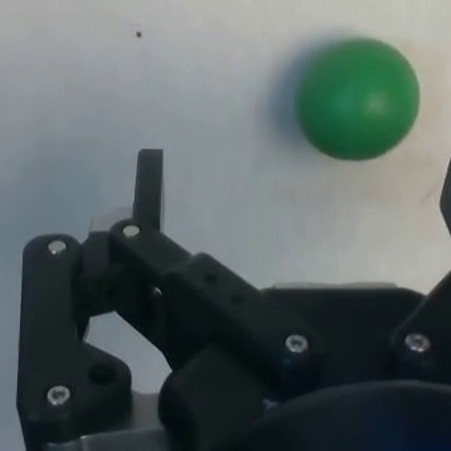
I'd like to know the width of the green ball. (Unit: cm) Reply in plain English.
Answer: To fit around the green ball, the fingers should spread 4.4 cm.
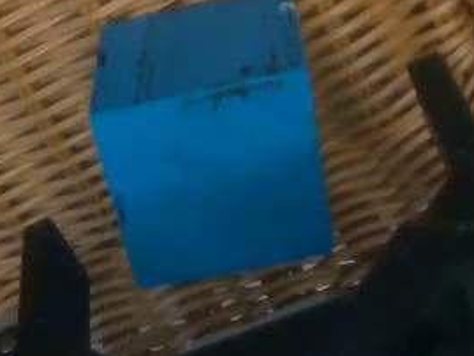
I'd like to know the width of the blue cube. (Unit: cm) Reply in plain English.
Answer: To fit around the blue cube, the fingers should spread 4.8 cm.
